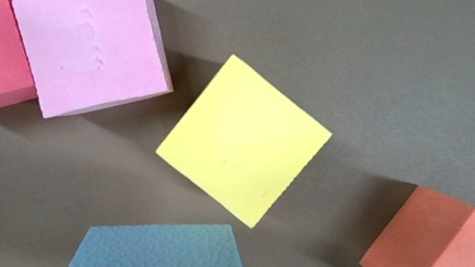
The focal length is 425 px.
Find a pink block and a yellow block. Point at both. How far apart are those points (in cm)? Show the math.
Pink block: pixel (93, 39), depth ~ 20.0 cm
Yellow block: pixel (245, 140), depth ~ 20.4 cm
Difference across the image ~ 8.6 cm
Depth difference = 20.4 - 20.0 = 0.4 cm
Total distance = sqrt(difference across the image**2 + depth difference**2) = sqrt(8.6**2 + 0.4**2) = 8.6 cm
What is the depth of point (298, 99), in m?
0.26
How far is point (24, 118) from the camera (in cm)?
26.8
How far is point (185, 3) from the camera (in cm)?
25.3
